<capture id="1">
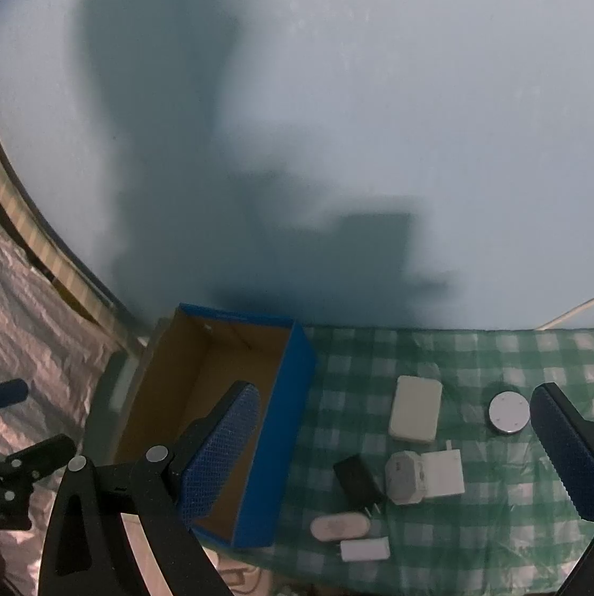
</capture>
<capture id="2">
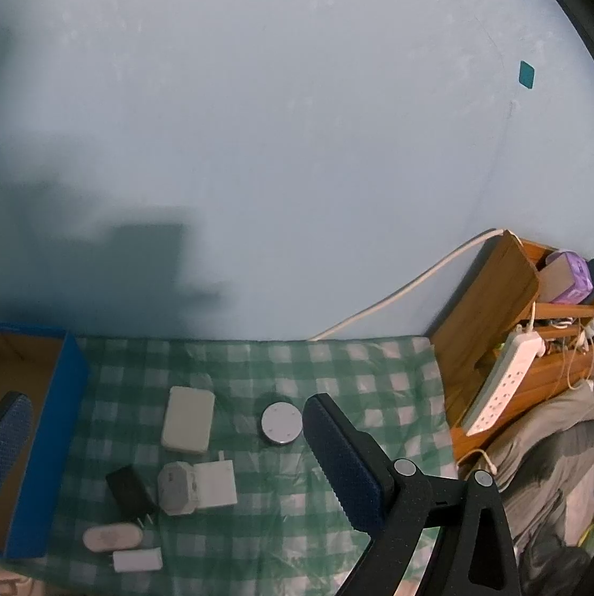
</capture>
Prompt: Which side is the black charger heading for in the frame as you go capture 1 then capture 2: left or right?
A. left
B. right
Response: A

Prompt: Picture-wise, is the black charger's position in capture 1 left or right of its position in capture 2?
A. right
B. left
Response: A

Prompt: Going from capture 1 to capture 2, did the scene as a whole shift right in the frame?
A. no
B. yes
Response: A

